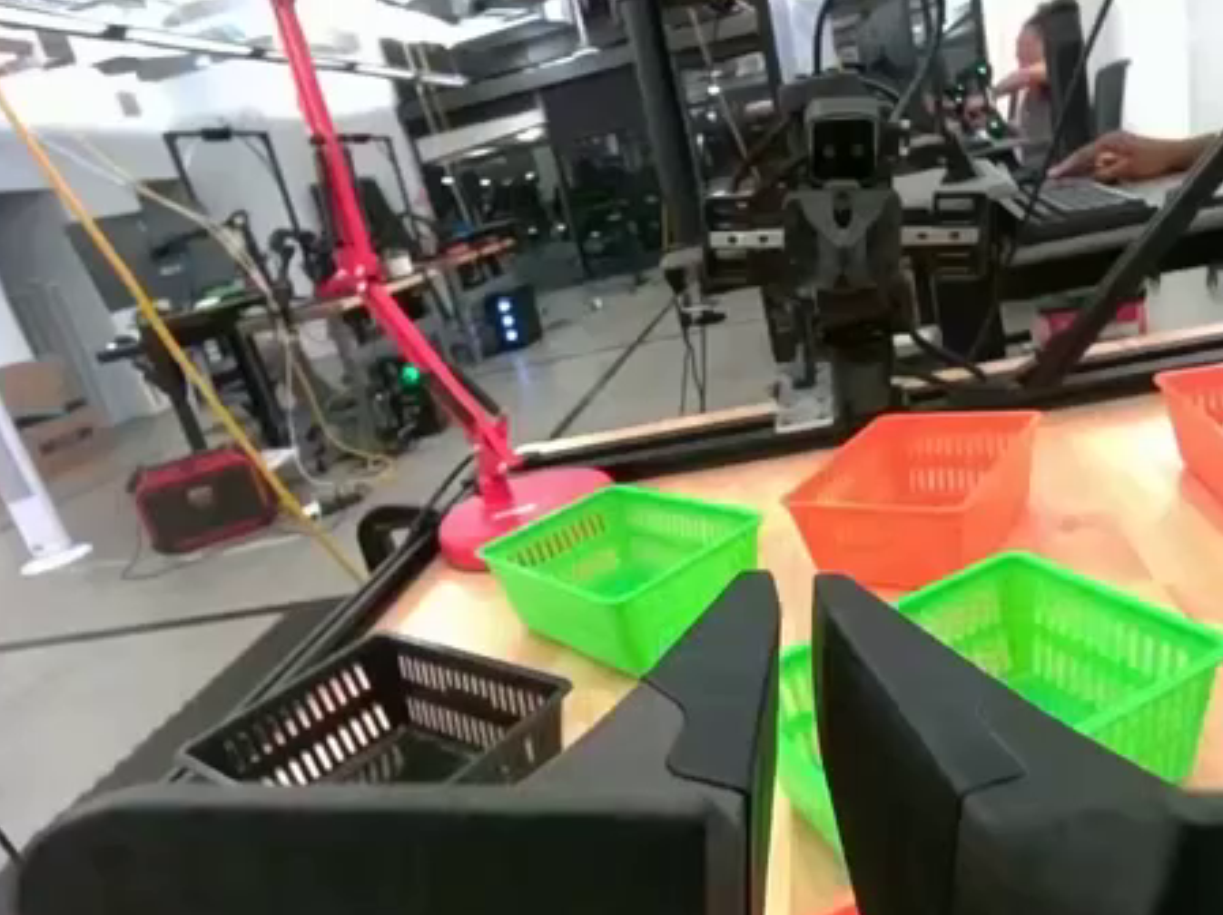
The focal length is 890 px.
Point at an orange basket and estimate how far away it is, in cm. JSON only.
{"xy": [905, 510], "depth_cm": 47.2}
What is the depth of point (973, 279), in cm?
59.9
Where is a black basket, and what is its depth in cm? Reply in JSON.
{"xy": [404, 714], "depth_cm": 46.5}
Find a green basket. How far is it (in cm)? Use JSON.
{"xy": [597, 554], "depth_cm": 60.0}
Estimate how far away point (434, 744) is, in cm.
44.9
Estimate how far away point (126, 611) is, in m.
3.076
